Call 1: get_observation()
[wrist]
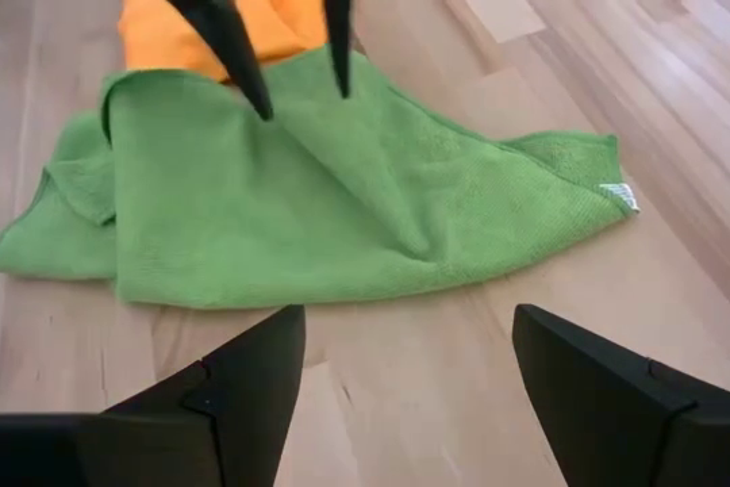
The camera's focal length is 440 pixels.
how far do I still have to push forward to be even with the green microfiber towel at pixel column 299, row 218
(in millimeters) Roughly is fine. 165
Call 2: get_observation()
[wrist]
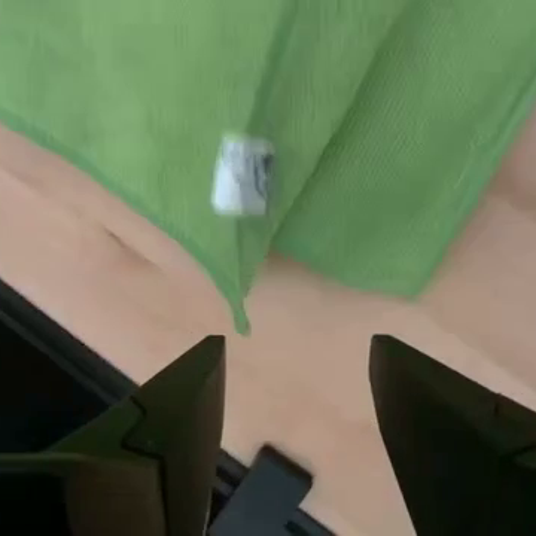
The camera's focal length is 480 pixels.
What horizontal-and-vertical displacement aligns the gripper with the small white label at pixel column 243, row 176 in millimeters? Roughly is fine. left 17, up 27
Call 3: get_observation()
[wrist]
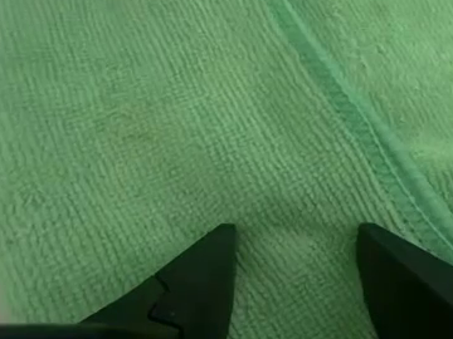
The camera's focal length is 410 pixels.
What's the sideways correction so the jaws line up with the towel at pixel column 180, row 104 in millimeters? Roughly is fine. left 37
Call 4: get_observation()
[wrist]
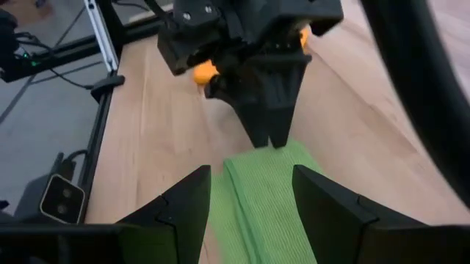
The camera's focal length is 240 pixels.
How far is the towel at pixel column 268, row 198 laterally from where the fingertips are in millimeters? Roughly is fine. right 21
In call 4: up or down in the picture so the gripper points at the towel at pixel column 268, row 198 down
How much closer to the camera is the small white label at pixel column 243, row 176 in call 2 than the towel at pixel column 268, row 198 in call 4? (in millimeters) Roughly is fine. 50
